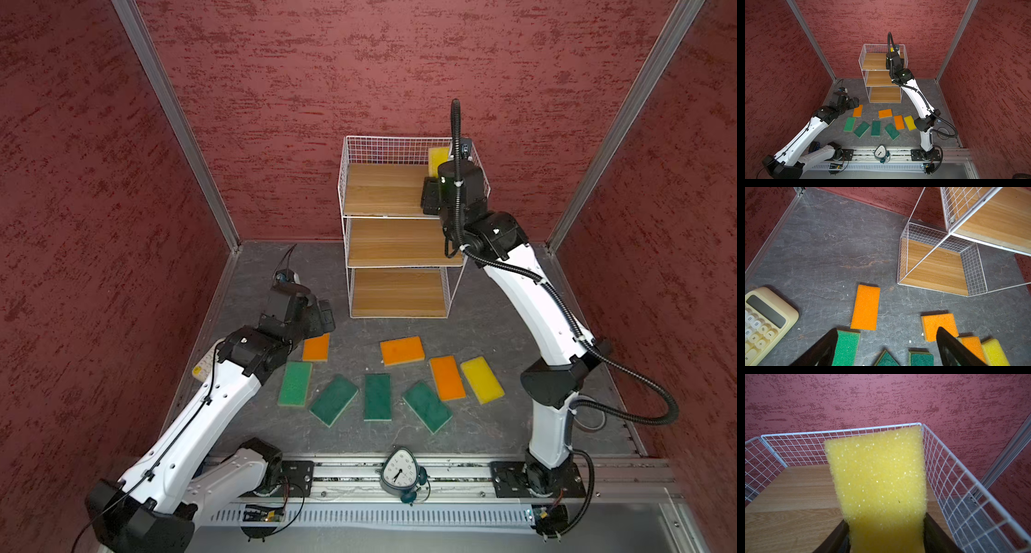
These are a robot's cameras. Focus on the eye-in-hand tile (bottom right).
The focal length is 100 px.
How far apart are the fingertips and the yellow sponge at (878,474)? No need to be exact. Looks like 5 cm.
